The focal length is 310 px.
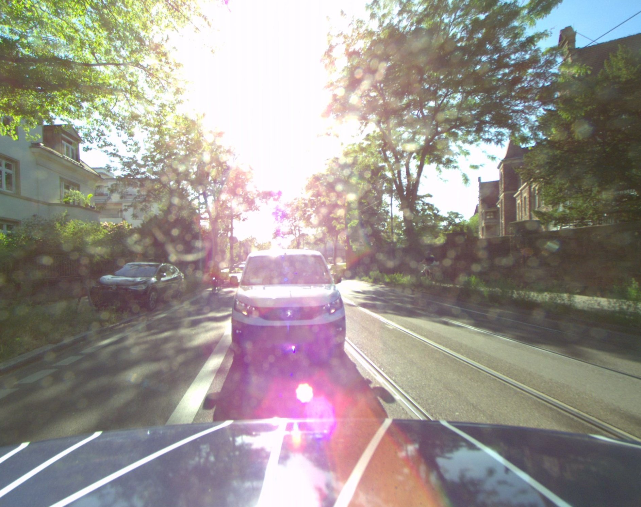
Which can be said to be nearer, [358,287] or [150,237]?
[358,287]

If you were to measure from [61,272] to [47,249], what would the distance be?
239cm

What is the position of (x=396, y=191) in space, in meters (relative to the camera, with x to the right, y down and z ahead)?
(3.65, -3.11, 16.29)

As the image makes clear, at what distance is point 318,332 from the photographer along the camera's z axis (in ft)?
13.8

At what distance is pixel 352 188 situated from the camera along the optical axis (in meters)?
25.1

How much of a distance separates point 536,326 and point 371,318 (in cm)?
382

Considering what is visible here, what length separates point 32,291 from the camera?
9459 mm

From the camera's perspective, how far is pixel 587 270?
11.3 m

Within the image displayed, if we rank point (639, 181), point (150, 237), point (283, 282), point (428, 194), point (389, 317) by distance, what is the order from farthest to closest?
point (428, 194) > point (150, 237) > point (639, 181) > point (389, 317) > point (283, 282)

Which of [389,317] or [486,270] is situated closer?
[389,317]

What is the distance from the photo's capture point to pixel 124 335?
7.00 meters

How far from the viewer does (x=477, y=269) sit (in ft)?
54.7

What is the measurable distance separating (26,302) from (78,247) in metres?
5.31

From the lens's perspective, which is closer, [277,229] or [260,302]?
[260,302]

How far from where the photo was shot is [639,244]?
9878mm

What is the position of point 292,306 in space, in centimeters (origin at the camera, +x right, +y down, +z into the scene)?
(-44, 77, 440)

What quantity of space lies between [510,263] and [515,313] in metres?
6.08

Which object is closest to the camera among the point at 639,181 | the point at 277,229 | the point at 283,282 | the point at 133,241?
the point at 283,282

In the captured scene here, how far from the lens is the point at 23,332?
514 cm

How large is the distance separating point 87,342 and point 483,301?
11.7m

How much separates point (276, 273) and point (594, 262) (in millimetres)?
10643

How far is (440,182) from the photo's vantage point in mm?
19644

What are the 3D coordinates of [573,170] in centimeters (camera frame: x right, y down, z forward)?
(1060, -349, 1476)
